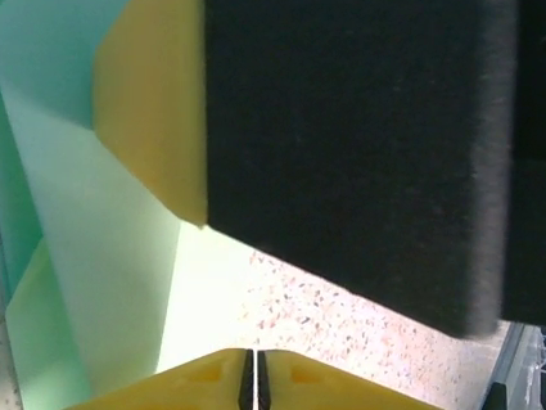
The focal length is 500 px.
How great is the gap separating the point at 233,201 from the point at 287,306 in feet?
0.388

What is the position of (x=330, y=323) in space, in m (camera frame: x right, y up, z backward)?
(0.023, -0.047, -0.201)

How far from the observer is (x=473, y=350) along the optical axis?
15.42 inches

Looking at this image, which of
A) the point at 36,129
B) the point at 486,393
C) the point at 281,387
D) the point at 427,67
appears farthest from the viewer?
the point at 486,393

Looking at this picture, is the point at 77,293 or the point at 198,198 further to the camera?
the point at 77,293

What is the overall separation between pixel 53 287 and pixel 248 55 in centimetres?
7.0

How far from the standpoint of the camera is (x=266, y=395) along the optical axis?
75 millimetres

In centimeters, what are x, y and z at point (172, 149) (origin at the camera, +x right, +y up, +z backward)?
(-1.3, 0.7, -6.3)

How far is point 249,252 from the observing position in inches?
6.08

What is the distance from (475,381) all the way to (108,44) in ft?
1.346

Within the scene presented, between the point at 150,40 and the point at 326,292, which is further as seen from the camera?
the point at 326,292

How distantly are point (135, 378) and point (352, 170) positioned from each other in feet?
0.297

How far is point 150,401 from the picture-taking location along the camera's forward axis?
70 millimetres

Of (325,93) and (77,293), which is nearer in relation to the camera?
(325,93)

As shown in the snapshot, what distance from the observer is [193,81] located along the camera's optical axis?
0.058 meters

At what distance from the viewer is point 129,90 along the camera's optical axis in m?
0.073

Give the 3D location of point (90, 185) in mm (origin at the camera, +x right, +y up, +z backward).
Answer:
(-40, 4, -106)

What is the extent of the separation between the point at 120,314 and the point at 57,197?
0.032 metres

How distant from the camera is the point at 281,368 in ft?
0.263

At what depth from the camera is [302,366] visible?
82mm

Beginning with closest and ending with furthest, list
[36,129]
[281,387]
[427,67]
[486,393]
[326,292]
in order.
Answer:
[427,67]
[281,387]
[36,129]
[326,292]
[486,393]

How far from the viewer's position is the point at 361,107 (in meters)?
0.053
